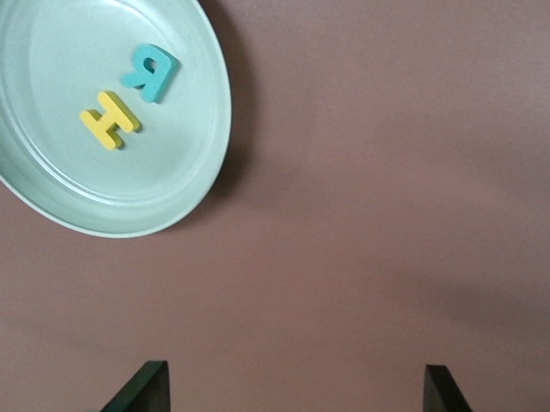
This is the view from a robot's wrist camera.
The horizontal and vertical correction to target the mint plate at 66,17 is 161 millimetres left and 187 millimetres up.
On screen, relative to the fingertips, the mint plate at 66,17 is higher.
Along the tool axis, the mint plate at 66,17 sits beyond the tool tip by 137 millimetres.
